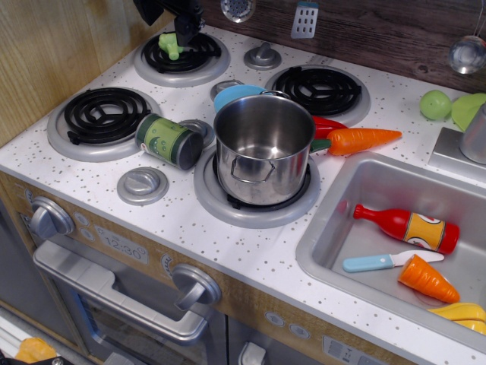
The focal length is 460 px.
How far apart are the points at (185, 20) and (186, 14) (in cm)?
0.5
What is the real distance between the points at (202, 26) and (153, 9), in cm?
8.0
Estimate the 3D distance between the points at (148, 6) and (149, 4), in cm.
0.3
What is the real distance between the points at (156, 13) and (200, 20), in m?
0.087
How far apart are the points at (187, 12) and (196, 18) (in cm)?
1.2
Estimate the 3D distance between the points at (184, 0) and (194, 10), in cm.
1.6
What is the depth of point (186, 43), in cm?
50.6
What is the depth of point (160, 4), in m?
0.487
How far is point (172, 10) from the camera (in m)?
0.479
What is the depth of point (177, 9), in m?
0.478
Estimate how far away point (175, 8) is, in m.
0.479
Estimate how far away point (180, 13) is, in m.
0.477
